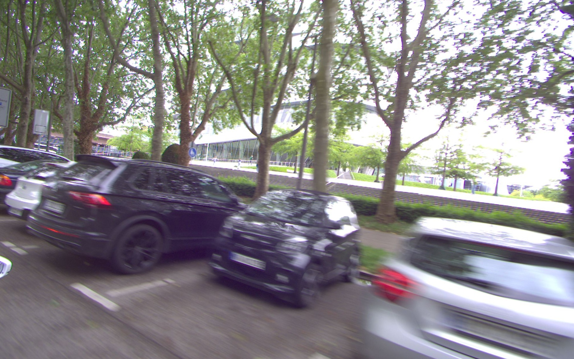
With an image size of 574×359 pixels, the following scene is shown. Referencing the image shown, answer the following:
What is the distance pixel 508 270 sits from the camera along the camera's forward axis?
2984 millimetres

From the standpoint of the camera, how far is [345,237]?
4.79 metres

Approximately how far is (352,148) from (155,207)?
43377 mm

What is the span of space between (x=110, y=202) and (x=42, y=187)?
4.74 feet

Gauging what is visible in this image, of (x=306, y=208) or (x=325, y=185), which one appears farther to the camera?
(x=325, y=185)

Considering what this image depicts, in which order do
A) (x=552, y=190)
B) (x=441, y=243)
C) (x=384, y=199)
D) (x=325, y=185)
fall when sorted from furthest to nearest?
(x=552, y=190) > (x=384, y=199) > (x=325, y=185) > (x=441, y=243)

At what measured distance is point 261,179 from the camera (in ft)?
55.8

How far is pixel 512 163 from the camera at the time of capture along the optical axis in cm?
3201

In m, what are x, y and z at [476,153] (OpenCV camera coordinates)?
(22.38, -3.84, 35.14)

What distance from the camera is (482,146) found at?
2985 centimetres

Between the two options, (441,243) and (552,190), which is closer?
(441,243)

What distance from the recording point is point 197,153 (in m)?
19.2

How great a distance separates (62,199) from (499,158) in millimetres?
42635

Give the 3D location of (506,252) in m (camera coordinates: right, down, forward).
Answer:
(1.53, 0.44, 2.06)

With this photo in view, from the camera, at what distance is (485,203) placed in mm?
21467

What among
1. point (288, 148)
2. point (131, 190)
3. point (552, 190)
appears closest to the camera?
point (131, 190)

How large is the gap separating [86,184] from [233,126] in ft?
86.0

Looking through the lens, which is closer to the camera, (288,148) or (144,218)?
(144,218)

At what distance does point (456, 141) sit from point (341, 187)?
1530 centimetres

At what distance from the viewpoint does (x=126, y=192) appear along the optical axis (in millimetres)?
4076

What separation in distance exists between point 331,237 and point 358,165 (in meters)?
35.7

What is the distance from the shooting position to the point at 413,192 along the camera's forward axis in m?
26.0

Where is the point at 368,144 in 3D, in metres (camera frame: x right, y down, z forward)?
(9.60, -4.98, 35.25)
